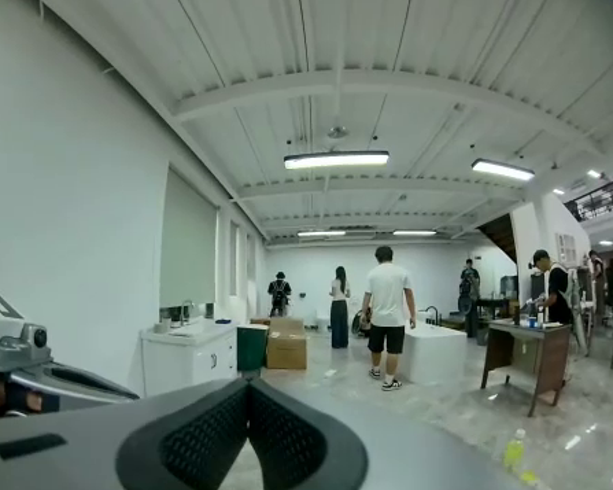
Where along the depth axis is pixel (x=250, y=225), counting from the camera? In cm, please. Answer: ~454.3 centimeters
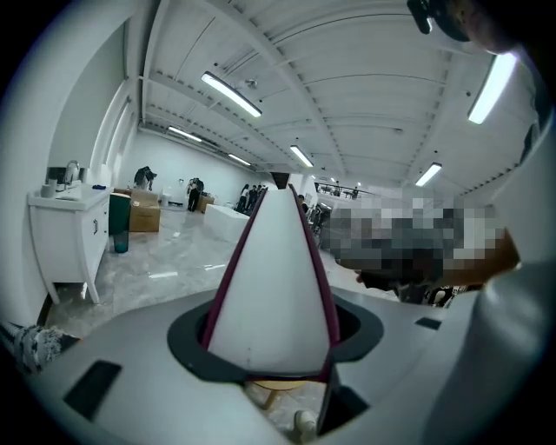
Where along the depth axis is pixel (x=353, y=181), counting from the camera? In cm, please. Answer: ~388.1 centimeters
